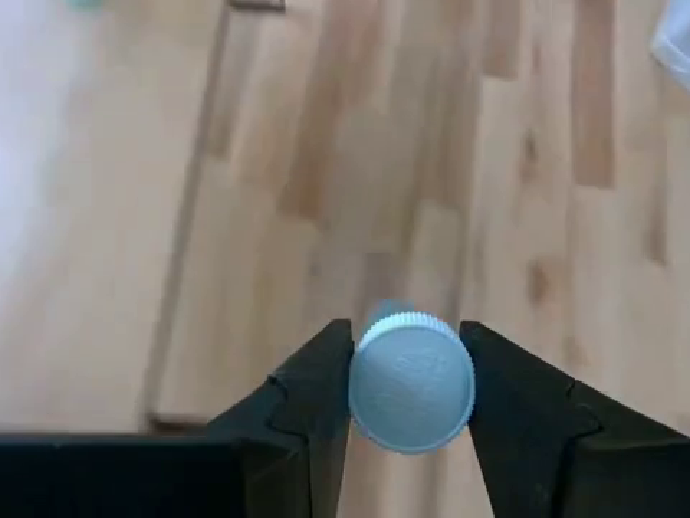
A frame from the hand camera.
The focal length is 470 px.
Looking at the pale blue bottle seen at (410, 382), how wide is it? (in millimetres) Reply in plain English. I'd put it at 24 mm.
